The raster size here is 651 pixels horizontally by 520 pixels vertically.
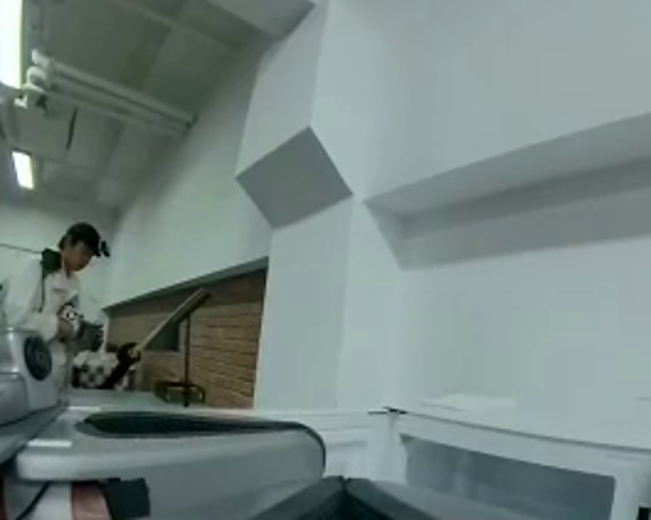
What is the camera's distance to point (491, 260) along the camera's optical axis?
2.620 feet

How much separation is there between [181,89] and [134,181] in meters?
2.440

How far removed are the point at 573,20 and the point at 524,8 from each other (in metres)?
0.138

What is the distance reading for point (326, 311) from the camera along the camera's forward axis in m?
0.921

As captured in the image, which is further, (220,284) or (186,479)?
(220,284)

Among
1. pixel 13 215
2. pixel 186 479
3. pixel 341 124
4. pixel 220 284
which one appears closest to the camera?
pixel 186 479

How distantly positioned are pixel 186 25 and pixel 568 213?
9.158 feet

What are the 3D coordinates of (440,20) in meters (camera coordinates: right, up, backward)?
(0.293, 0.645, -0.891)

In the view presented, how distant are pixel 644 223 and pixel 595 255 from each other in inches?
4.40

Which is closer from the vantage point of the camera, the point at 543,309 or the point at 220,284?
the point at 543,309

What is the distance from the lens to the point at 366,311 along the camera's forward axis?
905mm

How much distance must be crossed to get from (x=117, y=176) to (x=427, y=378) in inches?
206.50

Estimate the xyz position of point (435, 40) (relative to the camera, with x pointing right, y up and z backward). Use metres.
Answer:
(0.275, 0.579, -0.887)

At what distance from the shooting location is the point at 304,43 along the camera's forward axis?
1071 mm

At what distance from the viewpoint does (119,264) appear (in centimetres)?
457.9

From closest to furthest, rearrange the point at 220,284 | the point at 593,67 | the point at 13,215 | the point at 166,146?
the point at 593,67 < the point at 220,284 < the point at 166,146 < the point at 13,215

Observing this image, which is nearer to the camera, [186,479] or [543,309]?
[186,479]

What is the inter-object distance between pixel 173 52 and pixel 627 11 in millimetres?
3029

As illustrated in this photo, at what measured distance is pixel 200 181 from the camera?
234.7cm

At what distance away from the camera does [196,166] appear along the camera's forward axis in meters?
2.559

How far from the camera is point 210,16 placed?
92.83 inches

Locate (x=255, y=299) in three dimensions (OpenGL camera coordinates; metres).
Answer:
(-0.333, -0.183, -1.738)

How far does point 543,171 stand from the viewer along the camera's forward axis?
27.26 inches
